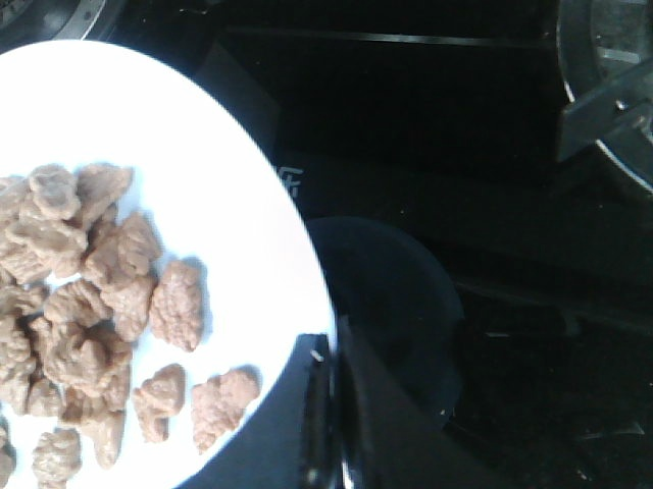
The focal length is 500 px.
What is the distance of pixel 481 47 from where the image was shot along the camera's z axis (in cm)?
23.4

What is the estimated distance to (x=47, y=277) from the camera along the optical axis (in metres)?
0.153

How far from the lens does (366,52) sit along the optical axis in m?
0.255

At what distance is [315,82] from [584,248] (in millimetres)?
150

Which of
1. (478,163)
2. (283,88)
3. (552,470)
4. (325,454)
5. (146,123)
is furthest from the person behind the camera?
(283,88)

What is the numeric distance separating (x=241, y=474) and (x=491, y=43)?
22.3 cm

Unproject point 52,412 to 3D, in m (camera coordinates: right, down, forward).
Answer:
(-0.081, 0.054, 0.152)

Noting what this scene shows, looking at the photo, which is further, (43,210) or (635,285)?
(635,285)

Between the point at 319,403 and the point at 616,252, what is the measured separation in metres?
0.165

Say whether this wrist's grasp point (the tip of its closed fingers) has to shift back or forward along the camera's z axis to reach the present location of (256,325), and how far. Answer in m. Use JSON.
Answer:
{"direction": "forward", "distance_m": 0.021}

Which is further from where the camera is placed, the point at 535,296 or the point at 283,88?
the point at 283,88

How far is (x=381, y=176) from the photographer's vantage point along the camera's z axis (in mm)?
240

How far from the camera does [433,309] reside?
215 mm

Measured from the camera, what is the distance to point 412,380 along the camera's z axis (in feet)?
0.693

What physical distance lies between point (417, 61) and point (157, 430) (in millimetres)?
194

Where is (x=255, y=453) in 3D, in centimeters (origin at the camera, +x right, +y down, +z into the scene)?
(-0.9, 3.0, 6.9)

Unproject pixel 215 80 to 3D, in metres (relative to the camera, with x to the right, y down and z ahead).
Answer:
(-0.062, -0.087, 0.289)

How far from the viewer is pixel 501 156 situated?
222mm

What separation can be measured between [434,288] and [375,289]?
25mm

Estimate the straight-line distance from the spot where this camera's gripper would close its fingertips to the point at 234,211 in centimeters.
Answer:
4.9

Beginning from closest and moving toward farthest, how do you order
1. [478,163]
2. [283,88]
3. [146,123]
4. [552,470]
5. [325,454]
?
[325,454] → [146,123] → [552,470] → [478,163] → [283,88]

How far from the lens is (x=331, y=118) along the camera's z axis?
0.839 feet

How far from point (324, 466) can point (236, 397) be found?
7.1 cm

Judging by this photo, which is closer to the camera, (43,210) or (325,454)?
(325,454)

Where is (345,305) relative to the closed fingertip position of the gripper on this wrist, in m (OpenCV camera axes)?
(0.007, 0.000, 0.104)

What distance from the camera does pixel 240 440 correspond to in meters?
0.073

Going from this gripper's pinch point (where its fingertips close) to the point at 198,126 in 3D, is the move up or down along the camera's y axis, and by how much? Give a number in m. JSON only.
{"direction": "up", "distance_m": 0.058}
